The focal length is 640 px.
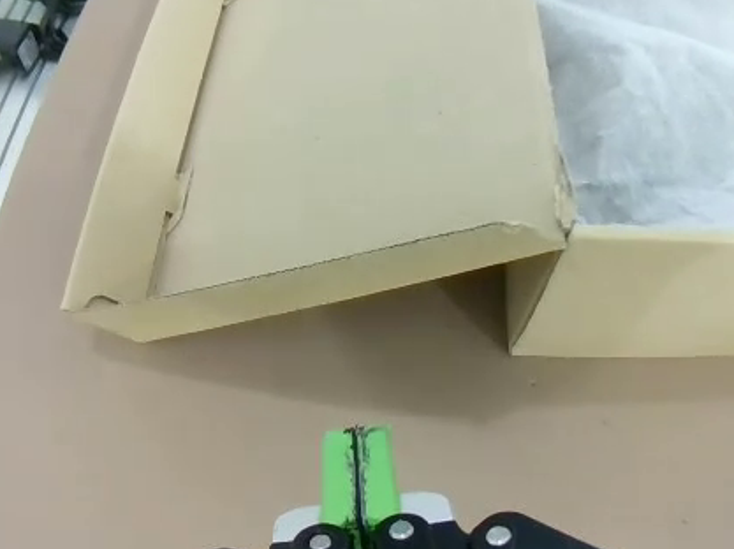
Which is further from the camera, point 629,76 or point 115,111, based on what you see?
point 115,111

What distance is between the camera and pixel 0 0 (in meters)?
0.625

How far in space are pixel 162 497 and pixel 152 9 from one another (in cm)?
32.7

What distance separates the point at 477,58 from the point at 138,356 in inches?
8.29

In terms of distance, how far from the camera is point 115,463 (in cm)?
27.9

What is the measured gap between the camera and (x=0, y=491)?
272 mm

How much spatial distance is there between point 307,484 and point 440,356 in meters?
0.085

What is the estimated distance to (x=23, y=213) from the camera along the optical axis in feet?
1.114

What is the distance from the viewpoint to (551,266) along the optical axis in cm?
20.4

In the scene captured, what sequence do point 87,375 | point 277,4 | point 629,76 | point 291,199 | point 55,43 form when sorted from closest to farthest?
point 629,76
point 291,199
point 87,375
point 277,4
point 55,43

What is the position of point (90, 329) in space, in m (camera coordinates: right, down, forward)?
(-0.142, 0.030, 0.308)

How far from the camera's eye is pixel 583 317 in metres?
0.238

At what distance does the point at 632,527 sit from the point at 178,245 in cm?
25.8

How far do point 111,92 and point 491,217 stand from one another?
289 mm

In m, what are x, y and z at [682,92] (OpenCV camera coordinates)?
(0.132, -0.074, 0.238)

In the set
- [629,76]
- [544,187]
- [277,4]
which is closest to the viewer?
[544,187]

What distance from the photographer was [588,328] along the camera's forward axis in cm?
24.8

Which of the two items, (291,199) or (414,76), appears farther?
(291,199)

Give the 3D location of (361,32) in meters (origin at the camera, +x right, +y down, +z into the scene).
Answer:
(-0.002, -0.113, 0.285)

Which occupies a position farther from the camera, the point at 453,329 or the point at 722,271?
the point at 453,329

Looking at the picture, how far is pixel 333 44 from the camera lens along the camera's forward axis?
295mm

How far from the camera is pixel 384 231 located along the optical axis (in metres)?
0.229

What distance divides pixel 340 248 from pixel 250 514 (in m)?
0.126
